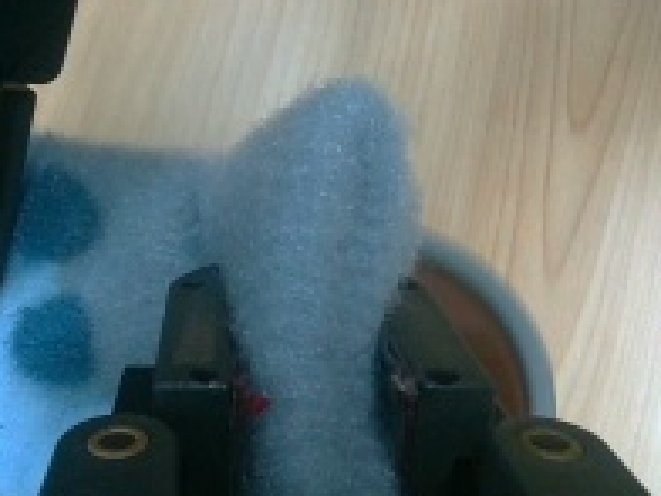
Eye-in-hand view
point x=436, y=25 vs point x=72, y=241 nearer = point x=72, y=241
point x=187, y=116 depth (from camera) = 0.28 metres
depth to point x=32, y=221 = 0.11 metres
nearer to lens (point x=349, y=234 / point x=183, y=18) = point x=349, y=234
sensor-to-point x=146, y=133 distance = 0.28 metres
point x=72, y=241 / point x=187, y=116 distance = 0.18 metres
